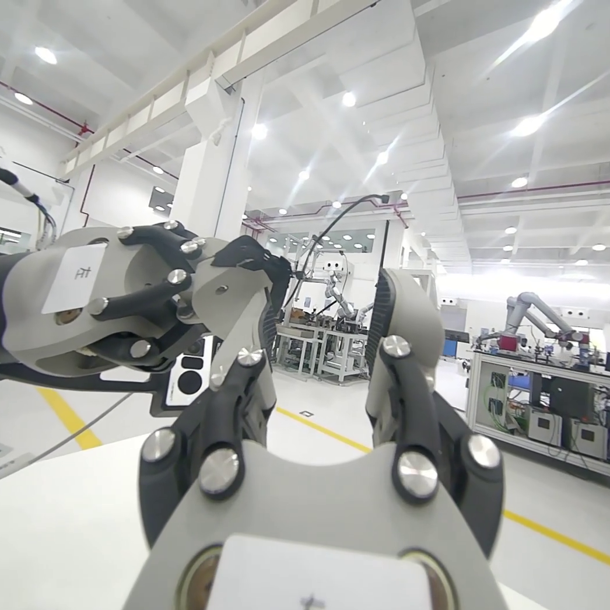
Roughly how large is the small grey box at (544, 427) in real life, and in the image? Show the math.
Actual size ≈ 27.6 cm
Opposite edges: (543, 442), (547, 412)
Apparent size = √((547 - 543)² + (442 - 412)²) = 30 px
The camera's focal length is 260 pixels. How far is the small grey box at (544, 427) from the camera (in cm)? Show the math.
Distance = focal length · actual size / apparent size = 260 · 27.6 / 30 = 239.2 cm
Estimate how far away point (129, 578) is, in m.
0.316
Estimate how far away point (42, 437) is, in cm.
159.0
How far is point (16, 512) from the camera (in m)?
0.369
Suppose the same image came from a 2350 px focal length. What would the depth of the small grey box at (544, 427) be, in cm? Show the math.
Distance = focal length · actual size / apparent size = 2350 · 27.6 / 30 = 2162.0 cm
